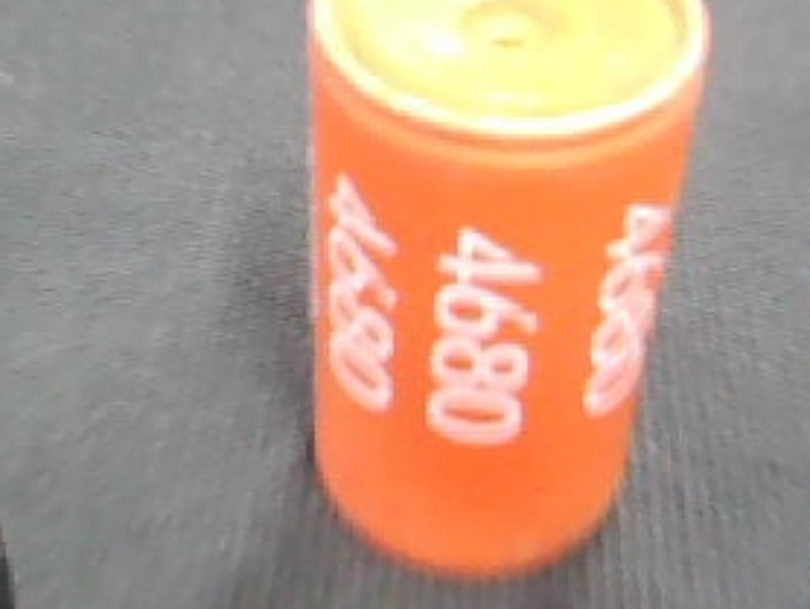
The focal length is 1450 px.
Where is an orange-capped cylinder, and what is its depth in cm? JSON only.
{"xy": [508, 56], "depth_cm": 14.7}
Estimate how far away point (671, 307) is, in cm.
23.5
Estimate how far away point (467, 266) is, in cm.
15.0
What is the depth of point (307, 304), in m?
0.229
